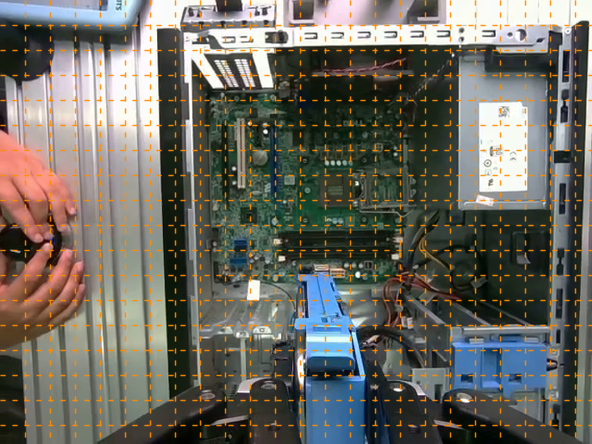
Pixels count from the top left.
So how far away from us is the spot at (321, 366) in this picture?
12.7 cm
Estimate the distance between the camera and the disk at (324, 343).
13.3 cm
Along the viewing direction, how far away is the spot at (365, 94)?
39.8 cm
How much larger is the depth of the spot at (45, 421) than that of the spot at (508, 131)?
18.0 cm
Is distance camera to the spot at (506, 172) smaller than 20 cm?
No
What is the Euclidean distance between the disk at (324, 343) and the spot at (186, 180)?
22.2 cm
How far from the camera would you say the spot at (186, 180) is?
31.1 cm
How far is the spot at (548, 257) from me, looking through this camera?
31.9 cm
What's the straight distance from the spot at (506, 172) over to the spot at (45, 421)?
64.2 cm
